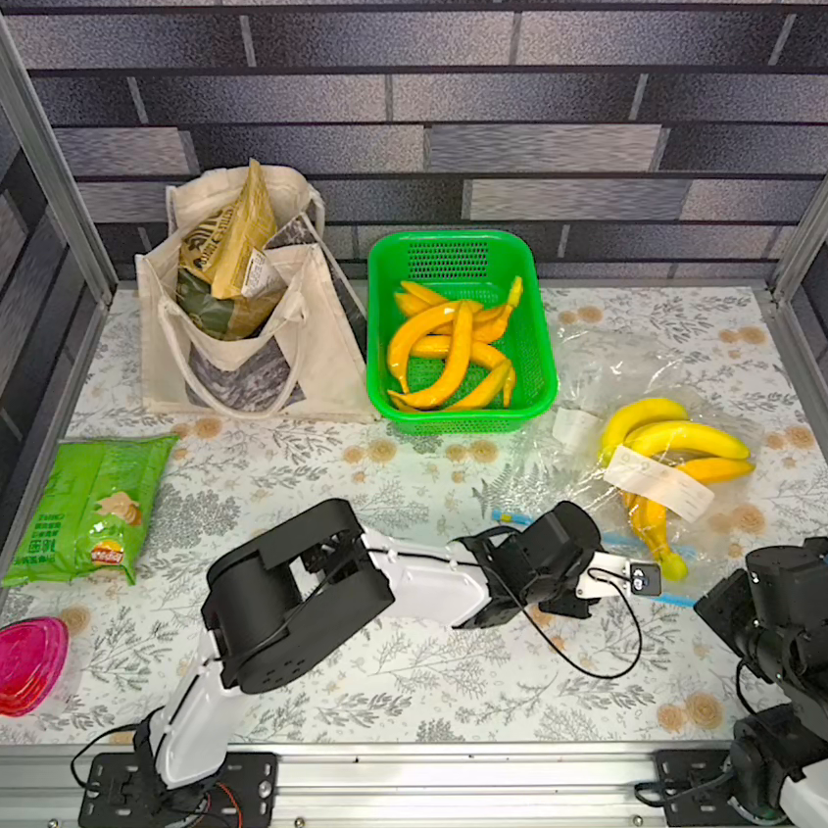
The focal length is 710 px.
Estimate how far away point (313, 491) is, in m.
0.992
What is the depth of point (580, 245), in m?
1.228
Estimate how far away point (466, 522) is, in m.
0.956
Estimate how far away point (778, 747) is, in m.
0.653
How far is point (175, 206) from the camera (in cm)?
96.2
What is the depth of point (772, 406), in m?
1.080
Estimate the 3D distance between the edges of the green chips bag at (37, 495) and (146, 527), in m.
0.145
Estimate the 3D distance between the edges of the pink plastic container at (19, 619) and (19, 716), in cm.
9.5
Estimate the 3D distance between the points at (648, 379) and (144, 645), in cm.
78.0
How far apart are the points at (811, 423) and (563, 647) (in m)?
0.528
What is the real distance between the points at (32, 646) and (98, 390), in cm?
43.7
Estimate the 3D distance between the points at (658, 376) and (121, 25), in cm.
89.4
